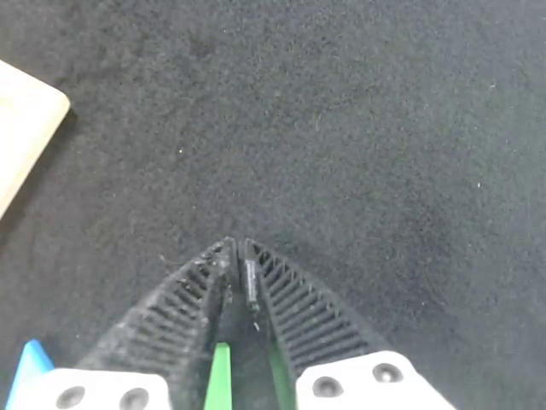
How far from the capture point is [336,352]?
86mm

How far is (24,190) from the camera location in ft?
0.430

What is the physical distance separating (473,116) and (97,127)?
0.164m

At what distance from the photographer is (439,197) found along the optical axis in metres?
0.171

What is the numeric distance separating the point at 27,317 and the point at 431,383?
15.2 cm

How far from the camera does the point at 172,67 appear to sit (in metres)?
0.150

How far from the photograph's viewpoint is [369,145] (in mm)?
166

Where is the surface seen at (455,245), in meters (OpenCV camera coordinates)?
(0.082, 0.020, 0.170)

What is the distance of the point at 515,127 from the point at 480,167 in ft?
0.102

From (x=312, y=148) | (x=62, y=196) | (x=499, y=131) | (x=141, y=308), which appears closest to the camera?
(x=141, y=308)

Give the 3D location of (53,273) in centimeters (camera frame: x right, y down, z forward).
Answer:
(-7.2, 2.5, 13.0)

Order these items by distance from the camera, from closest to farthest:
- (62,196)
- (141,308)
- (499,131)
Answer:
(141,308)
(62,196)
(499,131)

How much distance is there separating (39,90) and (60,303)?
72mm

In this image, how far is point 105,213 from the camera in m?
0.136

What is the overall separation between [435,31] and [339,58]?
0.177 ft

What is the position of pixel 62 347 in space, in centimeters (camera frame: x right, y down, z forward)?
(-6.7, 4.8, 12.7)

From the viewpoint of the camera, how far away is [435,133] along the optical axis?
176mm

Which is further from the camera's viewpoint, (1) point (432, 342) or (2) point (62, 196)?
(1) point (432, 342)

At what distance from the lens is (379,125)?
6.66 inches

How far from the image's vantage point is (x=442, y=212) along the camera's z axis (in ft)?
0.560

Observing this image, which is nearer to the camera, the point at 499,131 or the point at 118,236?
the point at 118,236

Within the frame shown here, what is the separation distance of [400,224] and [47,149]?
13.9cm

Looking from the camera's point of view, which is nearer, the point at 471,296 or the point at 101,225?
the point at 101,225
